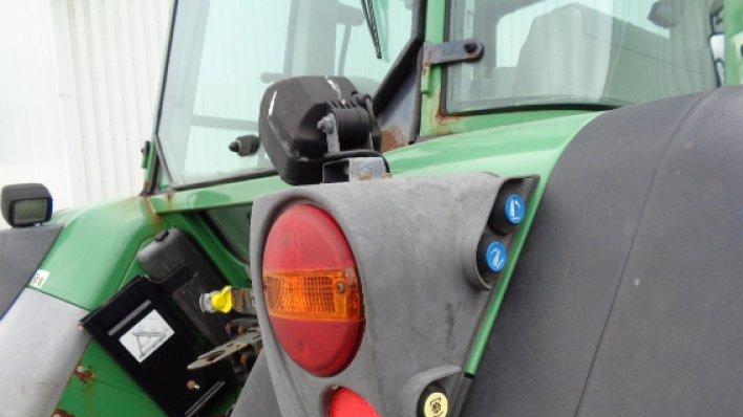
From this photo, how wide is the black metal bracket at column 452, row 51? 0.03 m
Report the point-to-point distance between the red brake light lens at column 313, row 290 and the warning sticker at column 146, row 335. 0.81 m
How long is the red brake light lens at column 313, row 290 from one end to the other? 0.16 m
